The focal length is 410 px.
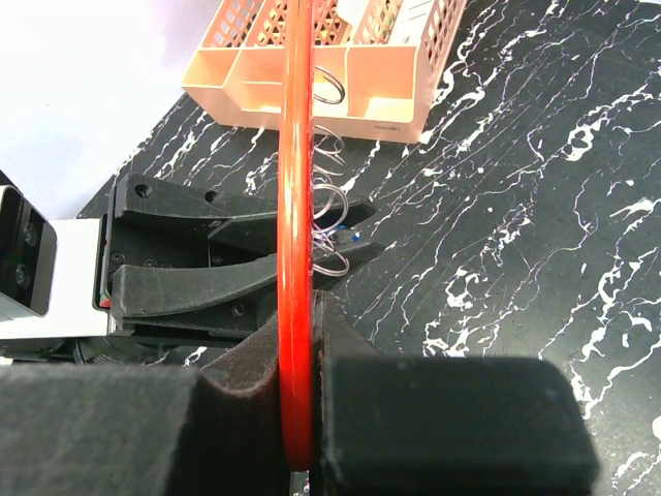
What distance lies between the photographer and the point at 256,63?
53.4 centimetres

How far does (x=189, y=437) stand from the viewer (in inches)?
1.36

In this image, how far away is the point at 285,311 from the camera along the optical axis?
0.082m

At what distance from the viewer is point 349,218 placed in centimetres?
21.6

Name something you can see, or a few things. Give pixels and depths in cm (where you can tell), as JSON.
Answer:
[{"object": "orange desk organizer", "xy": [342, 62], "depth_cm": 48.2}, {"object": "key", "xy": [354, 236]}]

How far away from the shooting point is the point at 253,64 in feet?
1.758

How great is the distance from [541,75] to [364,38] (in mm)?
207

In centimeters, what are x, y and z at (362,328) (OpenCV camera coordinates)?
(3.2, 8.0, 43.0)

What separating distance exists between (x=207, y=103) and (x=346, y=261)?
0.474m

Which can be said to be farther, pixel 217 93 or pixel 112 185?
pixel 112 185

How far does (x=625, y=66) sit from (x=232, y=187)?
19.01 inches

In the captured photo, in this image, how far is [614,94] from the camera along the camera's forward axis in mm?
415

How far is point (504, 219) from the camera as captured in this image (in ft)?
1.356

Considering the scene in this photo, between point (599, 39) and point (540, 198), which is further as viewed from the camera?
point (599, 39)

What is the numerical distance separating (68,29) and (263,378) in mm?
690

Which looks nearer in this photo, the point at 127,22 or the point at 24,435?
the point at 24,435

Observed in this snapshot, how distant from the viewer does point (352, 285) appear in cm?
45.1

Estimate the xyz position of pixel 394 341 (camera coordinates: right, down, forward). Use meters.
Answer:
(0.064, 0.091, 0.412)
